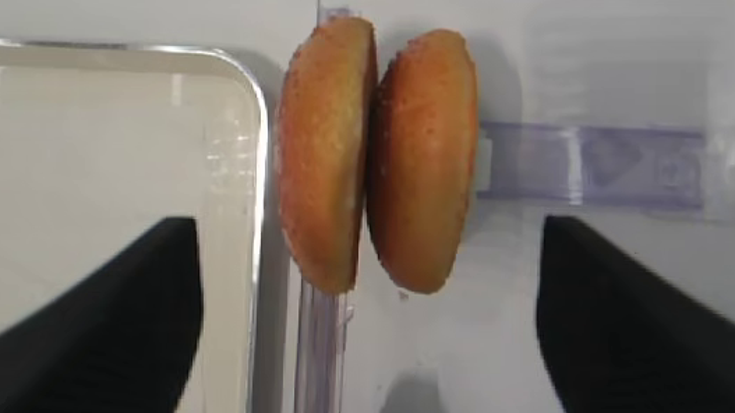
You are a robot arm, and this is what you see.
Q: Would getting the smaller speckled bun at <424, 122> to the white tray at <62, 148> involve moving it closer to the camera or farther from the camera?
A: farther
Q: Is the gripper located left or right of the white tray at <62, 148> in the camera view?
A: right
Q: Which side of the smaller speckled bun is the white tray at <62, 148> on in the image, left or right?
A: left
